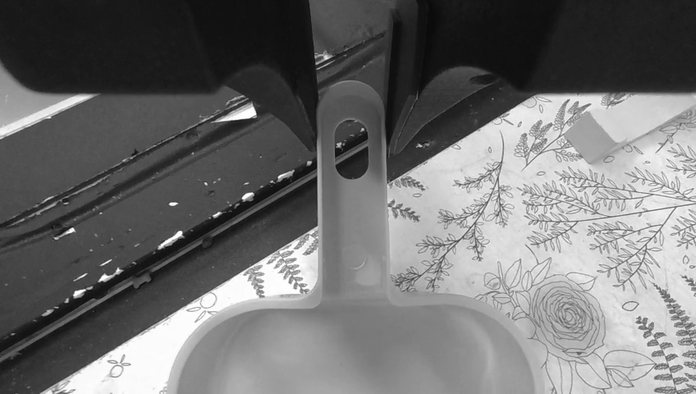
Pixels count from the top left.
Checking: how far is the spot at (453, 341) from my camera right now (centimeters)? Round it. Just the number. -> 15
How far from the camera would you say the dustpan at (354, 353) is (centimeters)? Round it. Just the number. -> 15
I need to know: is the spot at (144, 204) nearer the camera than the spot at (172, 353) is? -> No.
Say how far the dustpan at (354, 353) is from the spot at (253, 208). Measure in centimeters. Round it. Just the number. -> 10
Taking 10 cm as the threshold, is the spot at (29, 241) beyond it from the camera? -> Yes.
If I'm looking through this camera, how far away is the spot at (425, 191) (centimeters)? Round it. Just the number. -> 21
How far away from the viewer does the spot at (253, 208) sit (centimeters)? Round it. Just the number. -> 21
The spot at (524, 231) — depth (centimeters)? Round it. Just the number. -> 20
